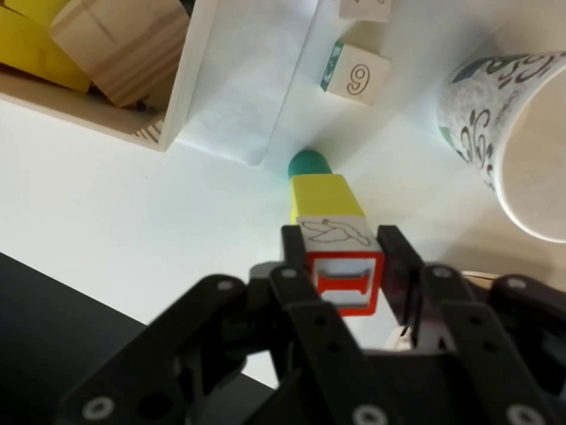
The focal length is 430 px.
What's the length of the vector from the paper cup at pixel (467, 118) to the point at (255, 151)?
About 13.4 centimeters
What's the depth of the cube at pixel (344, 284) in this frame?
About 16.2 centimeters
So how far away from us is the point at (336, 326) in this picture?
About 9.6 centimeters
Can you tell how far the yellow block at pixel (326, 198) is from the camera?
About 20.8 centimeters
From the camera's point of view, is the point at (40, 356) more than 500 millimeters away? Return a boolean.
True
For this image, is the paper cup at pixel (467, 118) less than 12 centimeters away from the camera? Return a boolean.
False
